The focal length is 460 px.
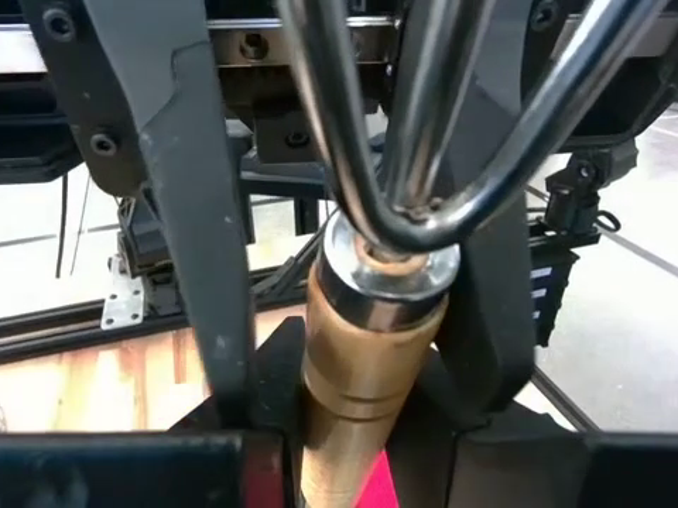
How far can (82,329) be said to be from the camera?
0.536 m

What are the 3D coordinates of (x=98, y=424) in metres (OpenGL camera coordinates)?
(-0.242, -0.172, -0.437)

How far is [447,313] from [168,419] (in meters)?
0.448

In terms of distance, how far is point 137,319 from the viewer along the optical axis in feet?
1.778

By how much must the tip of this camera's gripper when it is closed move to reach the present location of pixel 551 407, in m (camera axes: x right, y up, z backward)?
(0.208, -0.131, -0.356)

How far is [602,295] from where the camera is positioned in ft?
6.452

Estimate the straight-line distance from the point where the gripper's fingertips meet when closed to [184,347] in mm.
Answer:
472

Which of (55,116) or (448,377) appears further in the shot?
(55,116)

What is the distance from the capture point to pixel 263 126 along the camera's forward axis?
124 millimetres

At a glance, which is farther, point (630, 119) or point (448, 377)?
point (630, 119)

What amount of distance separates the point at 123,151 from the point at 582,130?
0.404 ft

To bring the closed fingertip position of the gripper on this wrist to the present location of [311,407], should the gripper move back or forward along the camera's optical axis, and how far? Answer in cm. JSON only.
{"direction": "back", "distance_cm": 3.1}

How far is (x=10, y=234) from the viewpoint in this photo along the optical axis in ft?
8.341

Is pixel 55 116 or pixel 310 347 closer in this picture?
pixel 310 347

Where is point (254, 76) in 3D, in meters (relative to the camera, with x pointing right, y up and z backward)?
(-0.020, 0.043, -0.109)

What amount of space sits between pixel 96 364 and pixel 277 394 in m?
0.528

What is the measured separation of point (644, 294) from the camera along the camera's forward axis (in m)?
1.976

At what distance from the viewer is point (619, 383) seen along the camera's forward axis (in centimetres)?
156.5

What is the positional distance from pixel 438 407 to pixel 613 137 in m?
0.108

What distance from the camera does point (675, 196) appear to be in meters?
2.774

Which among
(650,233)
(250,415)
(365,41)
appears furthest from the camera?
(650,233)

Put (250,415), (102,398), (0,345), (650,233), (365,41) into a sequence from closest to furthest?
1. (250,415)
2. (365,41)
3. (102,398)
4. (0,345)
5. (650,233)

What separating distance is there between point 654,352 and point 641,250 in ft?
2.472

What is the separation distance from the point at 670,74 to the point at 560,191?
2.111 ft

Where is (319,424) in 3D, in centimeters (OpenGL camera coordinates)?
(-0.3, -3.0, -8.0)

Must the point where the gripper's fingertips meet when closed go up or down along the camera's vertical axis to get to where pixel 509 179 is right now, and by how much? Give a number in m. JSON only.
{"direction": "up", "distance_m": 0.029}

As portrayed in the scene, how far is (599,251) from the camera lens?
2263 mm
